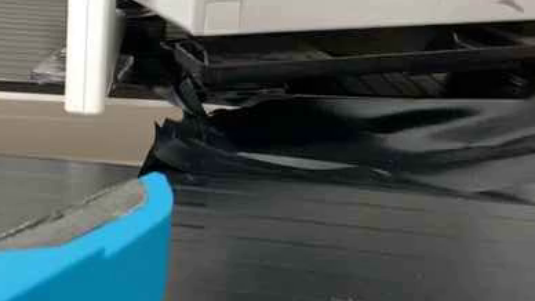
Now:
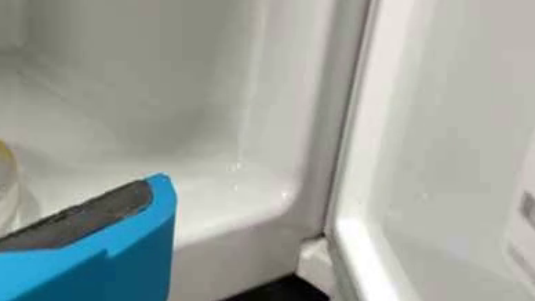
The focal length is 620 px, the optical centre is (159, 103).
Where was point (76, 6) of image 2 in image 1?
out of view
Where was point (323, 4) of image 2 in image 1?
out of view
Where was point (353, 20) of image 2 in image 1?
out of view
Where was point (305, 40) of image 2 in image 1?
out of view
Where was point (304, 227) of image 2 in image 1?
out of view
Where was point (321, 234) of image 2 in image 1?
out of view
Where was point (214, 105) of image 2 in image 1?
out of view
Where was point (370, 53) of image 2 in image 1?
out of view
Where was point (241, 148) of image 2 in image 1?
out of view
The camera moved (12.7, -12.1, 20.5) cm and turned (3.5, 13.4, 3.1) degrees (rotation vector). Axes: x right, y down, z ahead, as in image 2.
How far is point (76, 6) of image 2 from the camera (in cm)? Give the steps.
In image 1: out of view, so can't triangulate
Estimated depth ≈ 35.7 cm
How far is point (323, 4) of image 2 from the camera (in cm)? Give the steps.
In image 1: out of view, so can't triangulate
Estimated depth ≈ 22.3 cm
